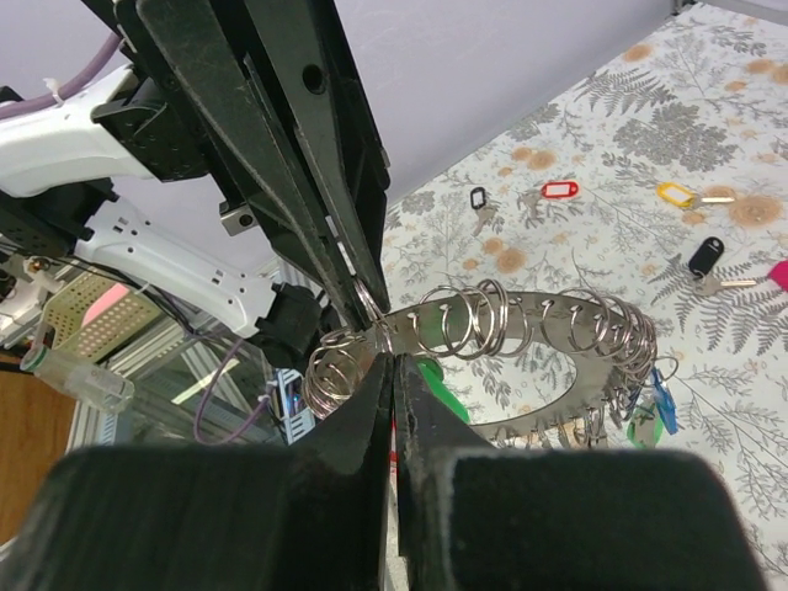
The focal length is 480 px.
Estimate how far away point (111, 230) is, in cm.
46.3
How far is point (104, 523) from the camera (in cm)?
3.1
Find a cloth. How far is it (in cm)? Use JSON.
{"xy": [687, 110], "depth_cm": 62.3}
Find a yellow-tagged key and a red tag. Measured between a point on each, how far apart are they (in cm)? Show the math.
Yellow-tagged key: pixel (674, 193), depth ≈ 56.1 cm
Red tag: pixel (557, 190), depth ≈ 65.1 cm
Difference across the image ≈ 11.1 cm
Depth difference = 65.1 − 56.1 = 9.0 cm
Total distance = √(difference across the image² + depth difference²) = √(11.1² + 9.0²) = 14.3 cm
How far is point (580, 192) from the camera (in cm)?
63.0
